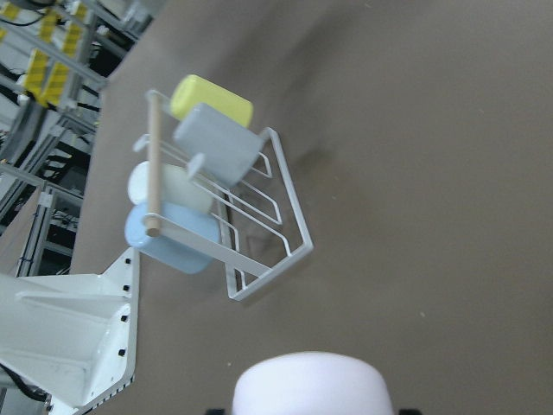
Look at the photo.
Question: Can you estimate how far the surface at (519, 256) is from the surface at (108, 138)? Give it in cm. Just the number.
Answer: 123.4

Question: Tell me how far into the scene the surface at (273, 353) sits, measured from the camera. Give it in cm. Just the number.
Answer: 43.5

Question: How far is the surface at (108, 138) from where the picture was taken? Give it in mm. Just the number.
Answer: 1271

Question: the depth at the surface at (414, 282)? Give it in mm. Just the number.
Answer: 354

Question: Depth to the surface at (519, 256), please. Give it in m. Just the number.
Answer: 0.302

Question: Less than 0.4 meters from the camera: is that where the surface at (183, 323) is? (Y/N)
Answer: N

